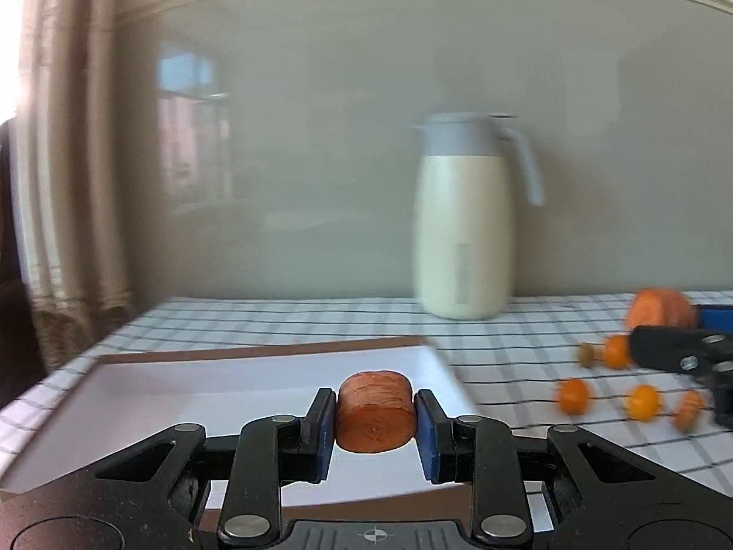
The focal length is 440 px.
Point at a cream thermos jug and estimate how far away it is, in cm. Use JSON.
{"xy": [465, 222], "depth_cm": 54.5}
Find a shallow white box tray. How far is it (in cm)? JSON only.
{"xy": [127, 398], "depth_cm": 37.9}
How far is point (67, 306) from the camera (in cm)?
61.1
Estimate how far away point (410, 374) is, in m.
0.42
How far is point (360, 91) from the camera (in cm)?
62.9
